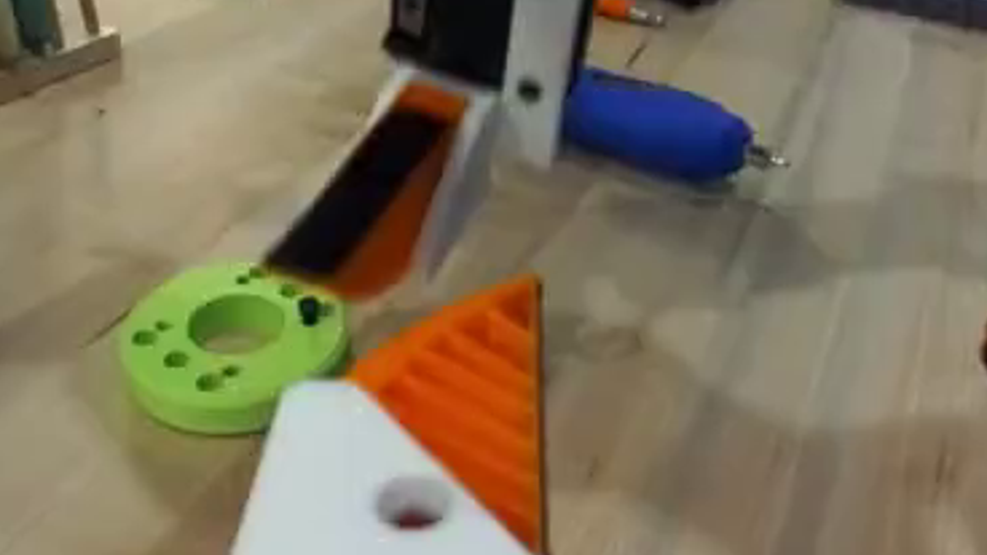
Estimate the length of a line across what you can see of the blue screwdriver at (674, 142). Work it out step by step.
True size ≈ 4.7 cm
Opposite edges: (665, 175), (688, 92)
Size in the image = √((688 - 665)² + (175 - 92)²) = 86 px
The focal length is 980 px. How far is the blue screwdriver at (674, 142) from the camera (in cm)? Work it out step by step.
Depth = focal length × true size / size in the image = 980 × 4.7 / 86 = 53.6 cm
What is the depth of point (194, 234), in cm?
46.9
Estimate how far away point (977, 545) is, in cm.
36.3
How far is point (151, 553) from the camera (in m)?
0.326
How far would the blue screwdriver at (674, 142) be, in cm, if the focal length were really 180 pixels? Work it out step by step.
Depth = focal length × true size / size in the image = 180 × 4.7 / 86 = 9.8 cm
